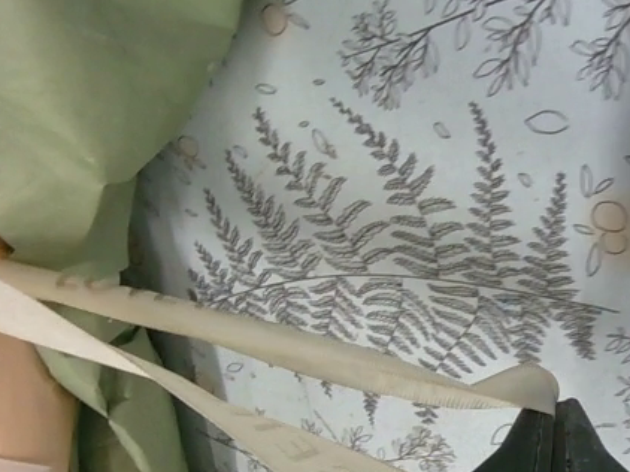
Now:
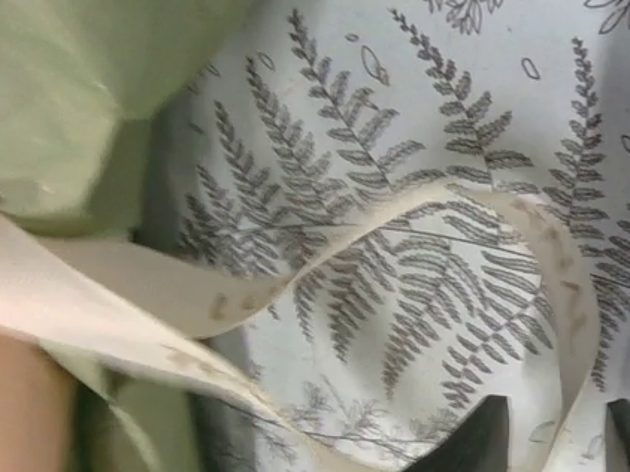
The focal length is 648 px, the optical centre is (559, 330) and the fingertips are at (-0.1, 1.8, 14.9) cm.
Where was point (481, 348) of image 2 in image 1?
[439, 367]
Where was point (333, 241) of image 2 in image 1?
[309, 292]
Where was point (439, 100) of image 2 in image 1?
[376, 165]
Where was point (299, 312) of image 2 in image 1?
[289, 358]
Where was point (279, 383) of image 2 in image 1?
[279, 421]
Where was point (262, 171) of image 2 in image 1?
[246, 241]
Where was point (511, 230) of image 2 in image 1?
[447, 263]
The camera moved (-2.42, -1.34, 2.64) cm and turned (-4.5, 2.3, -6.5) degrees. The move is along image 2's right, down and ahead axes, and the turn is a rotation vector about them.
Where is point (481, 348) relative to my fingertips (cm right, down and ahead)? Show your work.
Same point in image 1: (439, 367)
Lens distortion: small
With the camera's turn undone = (439, 367) rotated by (4.5, -2.3, 6.5) degrees = (411, 301)
Parallax in x = 411 - 481 = -70 px
Pixels from centre = 411 - 559 = -148 px
Depth = (focal length · move right - pixels from centre · move ahead) / parallax = (648 · (-2.42) - (-148) · 2.64) / (-70) = (-1568.16 - (-390.72)) / (-70) = -1177.44 / (-70) = 16.8 cm
Right of the camera = (x - centre x) · depth / focal length = (481 - 559) · 16.8 / 648 = -2.0 cm
Down from the camera = (y - centre y) · depth / focal length = (348 - 330) · 16.8 / 648 = 0.5 cm
Offset = (right, down, depth) - fingertips = (-2.0, 0.5, 16.8) - (-0.1, 1.8, 14.9) = (-1.9, -1.3, 1.9) cm
Would the fingertips close on that exact spot? no
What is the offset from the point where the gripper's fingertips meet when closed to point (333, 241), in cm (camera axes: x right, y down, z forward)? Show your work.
Same point in image 1: (309, 292)
Lens distortion: small
With the camera's turn undone = (309, 292) rotated by (4.5, -2.3, 6.5) degrees = (285, 209)
Parallax in x = 285 - 333 = -48 px
Pixels from centre = 285 - 559 = -274 px
Depth = (focal length · move right - pixels from centre · move ahead) / parallax = (648 · (-2.42) - (-274) · 2.64) / (-48) = (-1568.16 - (-723.36)) / (-48) = -844.8 / (-48) = 17.6 cm
Right of the camera = (x - centre x) · depth / focal length = (333 - 559) · 17.6 / 648 = -6.1 cm
Down from the camera = (y - centre y) · depth / focal length = (241 - 330) · 17.6 / 648 = -2.4 cm
Offset = (right, down, depth) - fingertips = (-6.1, -2.4, 17.6) - (-0.1, 1.8, 14.9) = (-6.0, -4.2, 2.7) cm
Would the fingertips close on that exact spot? no
